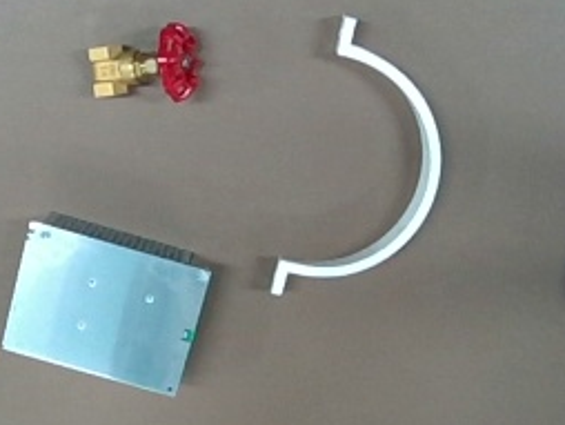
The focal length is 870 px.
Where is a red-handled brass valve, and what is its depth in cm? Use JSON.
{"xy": [119, 65], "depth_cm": 58.2}
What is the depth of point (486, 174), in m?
0.606
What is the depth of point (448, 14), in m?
0.585
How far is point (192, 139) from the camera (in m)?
0.613
